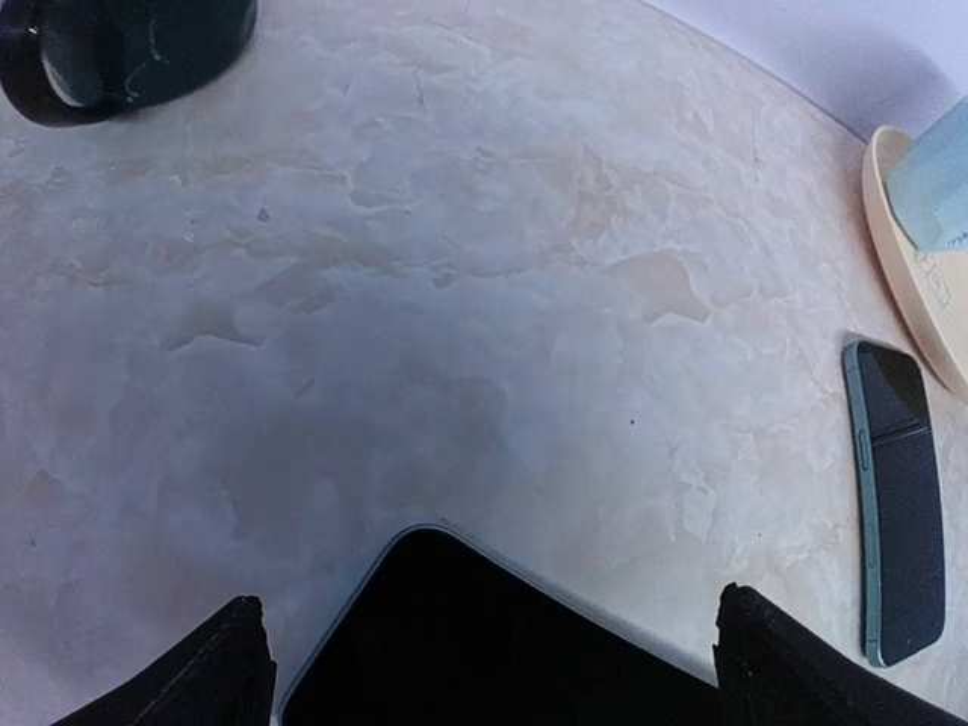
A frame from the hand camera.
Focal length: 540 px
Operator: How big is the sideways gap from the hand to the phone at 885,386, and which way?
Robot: 18 centimetres right
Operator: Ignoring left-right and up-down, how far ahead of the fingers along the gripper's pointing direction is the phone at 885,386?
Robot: 11 centimetres
